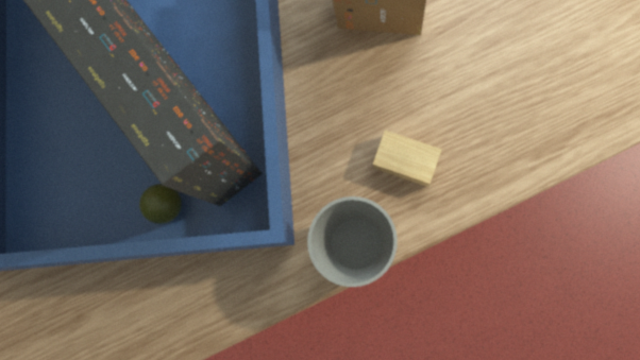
Looking at pixel 56,35 and the cup at 352,241, the camera sits closer to pixel 56,35.
Comparing how far pixel 298,338 and pixel 270,19 are from the camera, the nearer is pixel 270,19.
Looking through the camera, pixel 165,32 is about 75 cm away.
The camera depth at pixel 1,153 is 74 cm.
Measured from the camera, pixel 604,141 is 69 cm away.
